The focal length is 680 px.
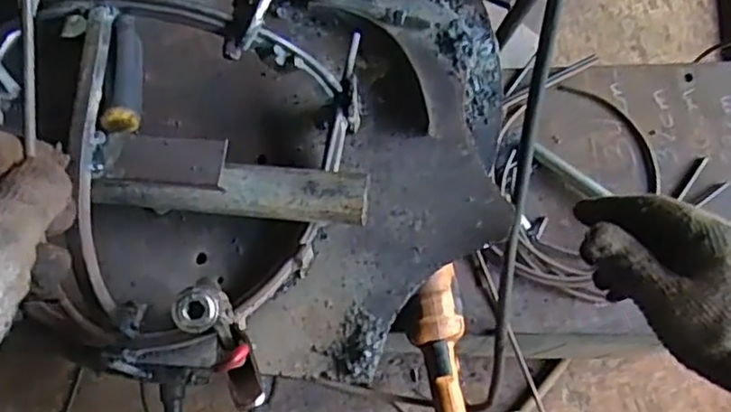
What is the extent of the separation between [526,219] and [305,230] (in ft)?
1.297

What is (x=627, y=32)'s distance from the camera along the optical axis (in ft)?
4.576

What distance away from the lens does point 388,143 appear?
46.3 cm

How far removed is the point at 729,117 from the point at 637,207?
45.8cm

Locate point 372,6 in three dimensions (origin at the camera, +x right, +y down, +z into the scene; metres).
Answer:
(0.005, -0.145, 0.493)

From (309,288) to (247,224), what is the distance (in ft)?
0.194

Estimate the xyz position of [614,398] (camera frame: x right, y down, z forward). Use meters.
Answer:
(0.436, 0.338, 1.185)

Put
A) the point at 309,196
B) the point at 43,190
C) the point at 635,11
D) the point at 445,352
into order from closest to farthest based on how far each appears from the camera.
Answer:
the point at 43,190 < the point at 309,196 < the point at 445,352 < the point at 635,11

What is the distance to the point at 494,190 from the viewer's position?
444 mm

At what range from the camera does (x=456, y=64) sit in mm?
480

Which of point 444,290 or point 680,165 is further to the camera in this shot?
point 680,165

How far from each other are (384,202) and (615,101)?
0.464 meters

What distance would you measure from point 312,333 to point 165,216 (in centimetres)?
13.0

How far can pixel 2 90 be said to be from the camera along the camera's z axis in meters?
0.472

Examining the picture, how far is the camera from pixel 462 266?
76.2 centimetres

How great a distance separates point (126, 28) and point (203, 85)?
0.211 ft

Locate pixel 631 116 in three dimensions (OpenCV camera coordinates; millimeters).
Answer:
(310, -105, 789)

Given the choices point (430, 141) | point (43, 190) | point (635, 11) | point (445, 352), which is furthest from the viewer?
point (635, 11)

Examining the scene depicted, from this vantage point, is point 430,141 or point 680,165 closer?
point 430,141

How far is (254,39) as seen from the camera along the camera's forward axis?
382mm

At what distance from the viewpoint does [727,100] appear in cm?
77.1

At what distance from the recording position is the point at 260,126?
47.4 centimetres

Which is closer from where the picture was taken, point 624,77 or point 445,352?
point 445,352
